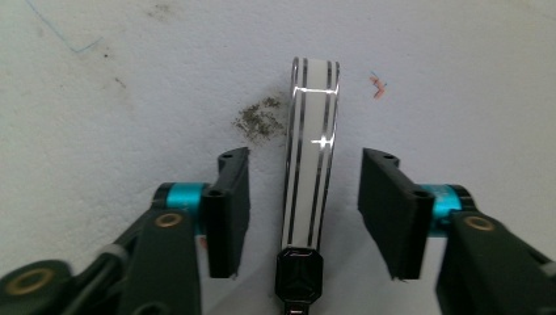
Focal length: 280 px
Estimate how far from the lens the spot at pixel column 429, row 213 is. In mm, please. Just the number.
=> 67
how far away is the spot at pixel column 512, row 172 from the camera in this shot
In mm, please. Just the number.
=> 122
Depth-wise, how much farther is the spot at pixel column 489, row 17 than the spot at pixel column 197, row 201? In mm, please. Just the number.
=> 70
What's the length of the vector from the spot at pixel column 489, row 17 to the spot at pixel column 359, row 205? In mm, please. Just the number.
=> 123
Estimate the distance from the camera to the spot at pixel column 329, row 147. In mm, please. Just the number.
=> 102
